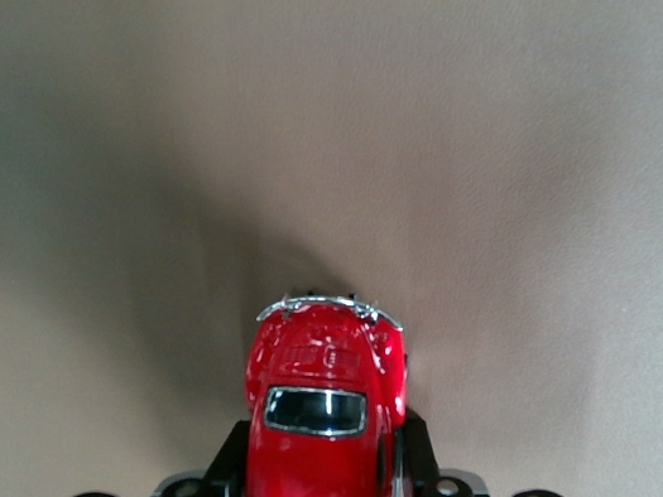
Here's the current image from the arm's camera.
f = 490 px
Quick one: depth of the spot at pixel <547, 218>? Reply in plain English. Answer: Looks like 0.135 m.
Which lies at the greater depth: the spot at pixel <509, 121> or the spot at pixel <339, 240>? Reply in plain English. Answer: The spot at pixel <339, 240> is further away.
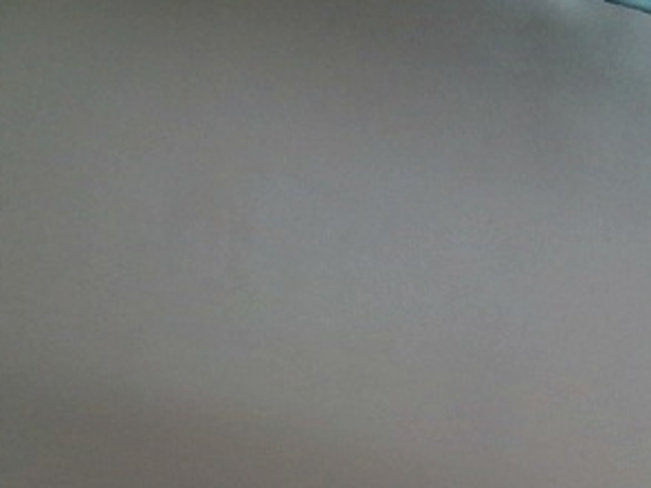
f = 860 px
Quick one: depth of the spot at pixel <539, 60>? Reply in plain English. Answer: Looks like 0.584 m.
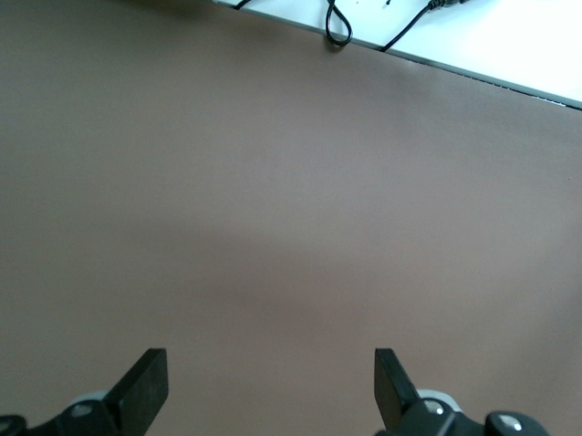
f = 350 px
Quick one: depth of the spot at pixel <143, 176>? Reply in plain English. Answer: Looks like 0.544 m.
